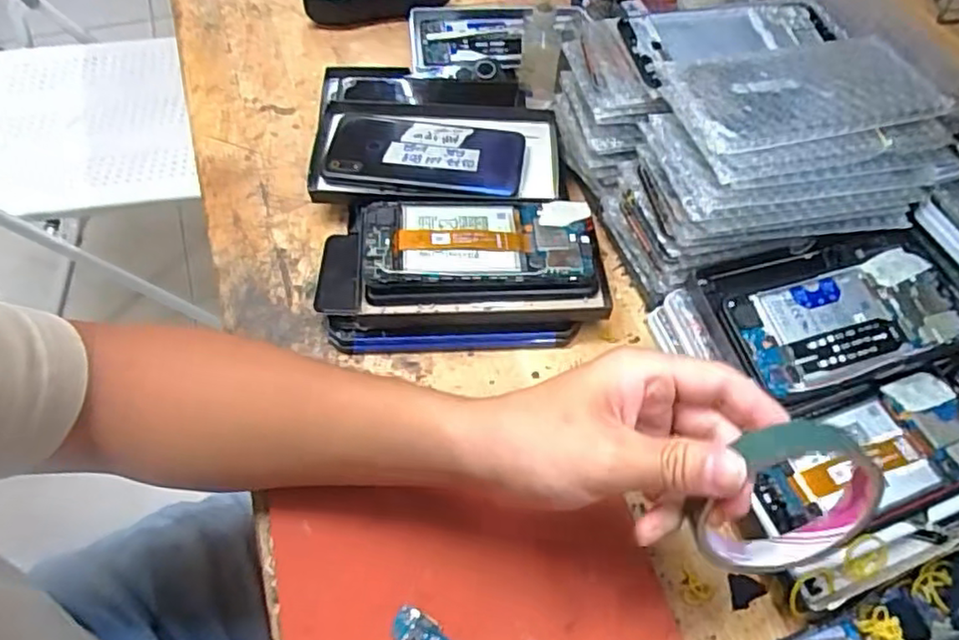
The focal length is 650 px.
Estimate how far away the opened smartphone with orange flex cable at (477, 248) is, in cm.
46.4
